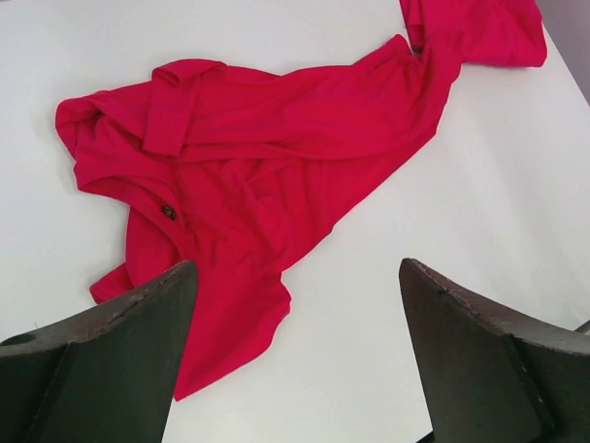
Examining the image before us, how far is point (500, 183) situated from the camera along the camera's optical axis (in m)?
0.549

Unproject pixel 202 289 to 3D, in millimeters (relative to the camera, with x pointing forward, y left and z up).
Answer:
(429, 104, -76)

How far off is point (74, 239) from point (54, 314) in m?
0.082

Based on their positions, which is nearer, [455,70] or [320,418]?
[320,418]

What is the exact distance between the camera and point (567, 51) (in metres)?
0.657

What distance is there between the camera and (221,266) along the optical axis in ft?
1.446

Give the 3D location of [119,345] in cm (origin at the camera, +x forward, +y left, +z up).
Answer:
(8.7, 4.0, -2.8)

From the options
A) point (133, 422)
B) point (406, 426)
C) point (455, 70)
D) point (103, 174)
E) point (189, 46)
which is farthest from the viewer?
point (455, 70)

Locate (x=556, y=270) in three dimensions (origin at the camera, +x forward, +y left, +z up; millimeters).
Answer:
(540, -382, -72)

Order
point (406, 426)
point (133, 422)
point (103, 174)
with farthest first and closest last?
point (406, 426)
point (103, 174)
point (133, 422)

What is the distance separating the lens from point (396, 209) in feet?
1.668

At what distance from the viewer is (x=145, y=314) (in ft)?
0.328

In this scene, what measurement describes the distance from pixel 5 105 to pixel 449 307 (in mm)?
527

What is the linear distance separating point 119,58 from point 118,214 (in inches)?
7.80

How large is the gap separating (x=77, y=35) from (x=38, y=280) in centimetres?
29.8

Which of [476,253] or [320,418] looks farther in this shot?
[476,253]

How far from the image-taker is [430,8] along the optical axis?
56.4 centimetres

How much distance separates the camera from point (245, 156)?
465 mm

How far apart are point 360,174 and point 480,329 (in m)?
0.431

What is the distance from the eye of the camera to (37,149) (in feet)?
1.426

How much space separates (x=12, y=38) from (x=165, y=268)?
0.332m

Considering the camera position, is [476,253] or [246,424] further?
[476,253]

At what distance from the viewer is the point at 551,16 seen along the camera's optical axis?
659mm
